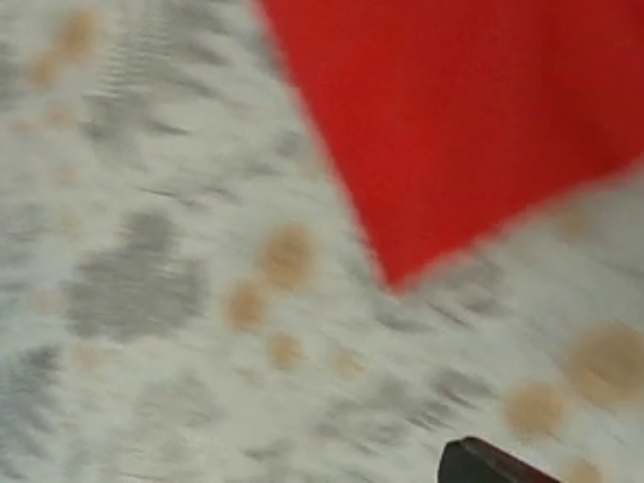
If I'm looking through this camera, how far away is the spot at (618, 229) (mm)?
405
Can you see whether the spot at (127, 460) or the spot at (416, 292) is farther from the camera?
spot at (127, 460)
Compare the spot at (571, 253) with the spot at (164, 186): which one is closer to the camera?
spot at (571, 253)
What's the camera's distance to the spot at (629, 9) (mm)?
400
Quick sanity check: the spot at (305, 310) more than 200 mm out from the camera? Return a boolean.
True
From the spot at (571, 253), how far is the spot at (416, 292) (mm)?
79
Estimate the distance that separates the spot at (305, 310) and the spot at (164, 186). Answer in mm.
134
